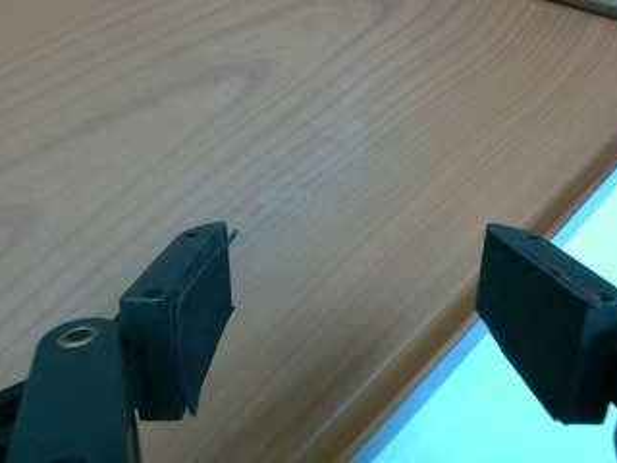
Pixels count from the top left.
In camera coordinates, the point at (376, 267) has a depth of 5.5 inches.
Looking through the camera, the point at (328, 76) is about 6.6 inches away.
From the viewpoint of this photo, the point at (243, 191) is 5.8 inches away.
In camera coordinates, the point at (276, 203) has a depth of 5.8 inches.
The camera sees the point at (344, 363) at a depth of 5.1 inches.
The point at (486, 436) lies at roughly 4.9 inches from the camera.
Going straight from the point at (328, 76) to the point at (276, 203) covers 2.4 inches.
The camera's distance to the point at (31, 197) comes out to 5.5 inches.
